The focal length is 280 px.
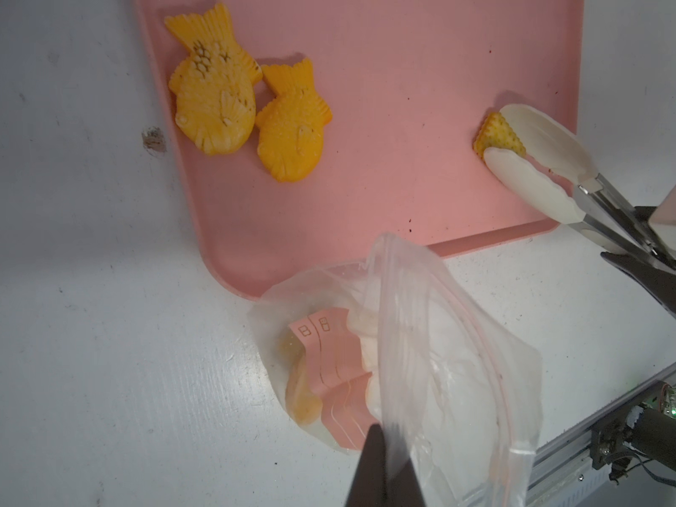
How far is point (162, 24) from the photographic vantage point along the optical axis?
0.501 feet

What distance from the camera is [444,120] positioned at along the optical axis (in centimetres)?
20.8

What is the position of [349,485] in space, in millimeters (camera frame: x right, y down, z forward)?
(10, 180, 225)

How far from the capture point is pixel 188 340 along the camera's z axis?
17.4cm

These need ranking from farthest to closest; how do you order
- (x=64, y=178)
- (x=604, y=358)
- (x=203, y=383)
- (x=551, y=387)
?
(x=604, y=358), (x=551, y=387), (x=203, y=383), (x=64, y=178)

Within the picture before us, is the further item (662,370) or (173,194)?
(662,370)

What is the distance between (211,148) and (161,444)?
16.2cm

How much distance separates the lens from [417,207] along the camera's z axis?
210mm

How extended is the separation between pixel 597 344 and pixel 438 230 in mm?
299

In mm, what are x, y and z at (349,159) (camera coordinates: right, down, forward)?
(9, -57, 190)

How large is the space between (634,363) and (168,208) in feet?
1.94

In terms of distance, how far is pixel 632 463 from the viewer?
0.39m

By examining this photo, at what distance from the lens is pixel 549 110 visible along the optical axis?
0.788ft

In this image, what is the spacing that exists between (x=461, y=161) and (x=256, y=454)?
25.1 cm

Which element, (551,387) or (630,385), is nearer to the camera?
(551,387)

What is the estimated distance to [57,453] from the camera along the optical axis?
16.0 centimetres

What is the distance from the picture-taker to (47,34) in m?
0.14

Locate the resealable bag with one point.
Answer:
(445,351)
